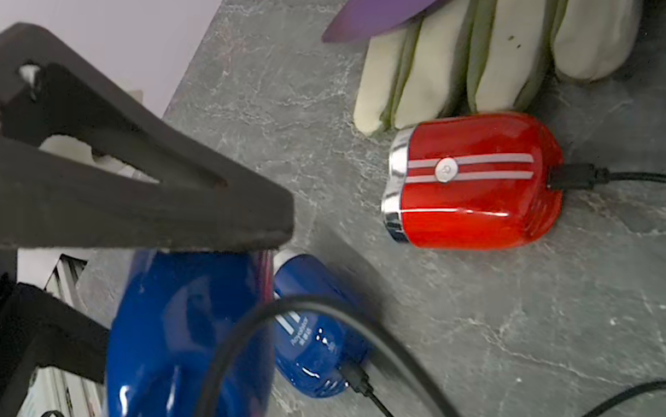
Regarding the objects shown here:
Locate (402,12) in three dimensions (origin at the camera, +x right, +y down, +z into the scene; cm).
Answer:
(3.4, -10.1, 33.5)

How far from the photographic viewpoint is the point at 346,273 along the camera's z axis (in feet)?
1.095

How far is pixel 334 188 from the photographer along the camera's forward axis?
1.178ft

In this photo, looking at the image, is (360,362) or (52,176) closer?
(52,176)

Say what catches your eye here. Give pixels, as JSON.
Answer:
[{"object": "black cable", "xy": [261, 312]}]

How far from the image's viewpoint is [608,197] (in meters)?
0.262

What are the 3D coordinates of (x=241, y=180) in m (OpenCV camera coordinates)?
(-0.020, -0.006, 0.121)

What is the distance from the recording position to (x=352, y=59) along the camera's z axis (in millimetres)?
380

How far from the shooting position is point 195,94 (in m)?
0.507

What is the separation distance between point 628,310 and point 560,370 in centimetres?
3.1

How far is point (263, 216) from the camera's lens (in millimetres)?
117

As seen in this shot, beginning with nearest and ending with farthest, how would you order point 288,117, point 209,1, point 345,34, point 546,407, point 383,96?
1. point 546,407
2. point 383,96
3. point 345,34
4. point 288,117
5. point 209,1

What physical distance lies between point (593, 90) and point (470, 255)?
0.261 feet

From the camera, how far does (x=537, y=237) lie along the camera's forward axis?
26.4 cm

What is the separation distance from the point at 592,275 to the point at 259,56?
0.282m

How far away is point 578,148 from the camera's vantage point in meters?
0.274

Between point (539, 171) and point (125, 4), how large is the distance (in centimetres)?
40.6

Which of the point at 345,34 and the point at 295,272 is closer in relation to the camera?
the point at 295,272
